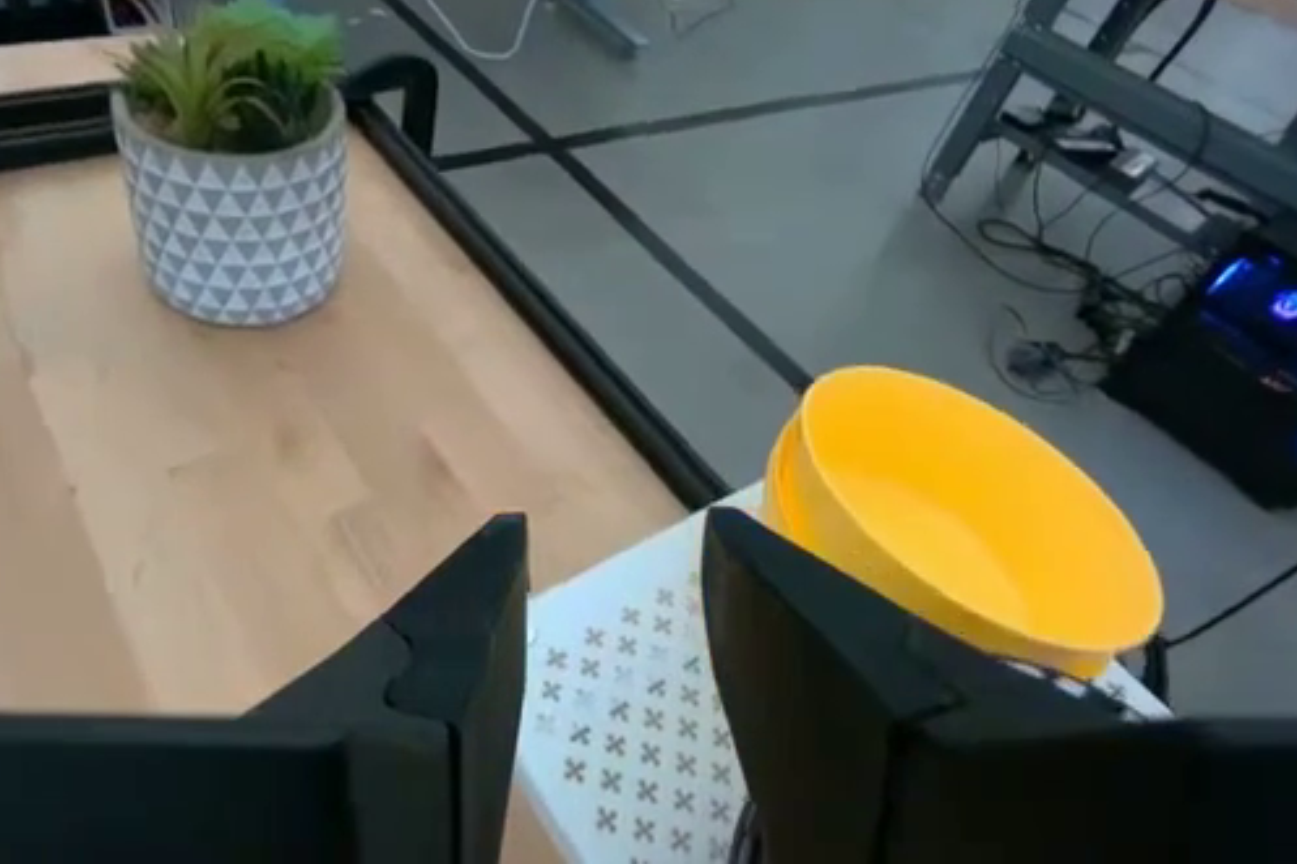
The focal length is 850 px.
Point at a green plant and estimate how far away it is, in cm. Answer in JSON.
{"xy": [228, 79], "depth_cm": 45.2}
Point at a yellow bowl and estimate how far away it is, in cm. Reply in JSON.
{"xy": [925, 494], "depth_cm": 32.9}
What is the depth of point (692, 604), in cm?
29.8
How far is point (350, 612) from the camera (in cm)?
42.0
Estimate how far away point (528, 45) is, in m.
2.867
